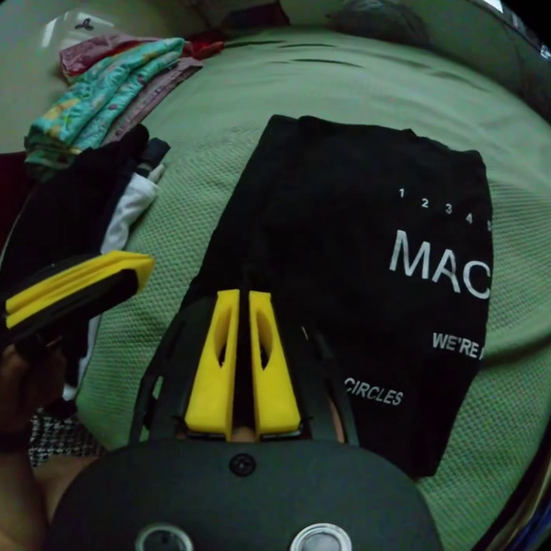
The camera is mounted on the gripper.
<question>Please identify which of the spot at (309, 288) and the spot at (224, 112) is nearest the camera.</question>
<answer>the spot at (309, 288)</answer>
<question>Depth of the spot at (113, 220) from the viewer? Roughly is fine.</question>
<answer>about 220 mm</answer>
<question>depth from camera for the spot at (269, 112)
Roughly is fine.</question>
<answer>about 301 mm</answer>
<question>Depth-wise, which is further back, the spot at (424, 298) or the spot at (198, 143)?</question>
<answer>the spot at (198, 143)</answer>
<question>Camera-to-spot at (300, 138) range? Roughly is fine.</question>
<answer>about 223 mm</answer>
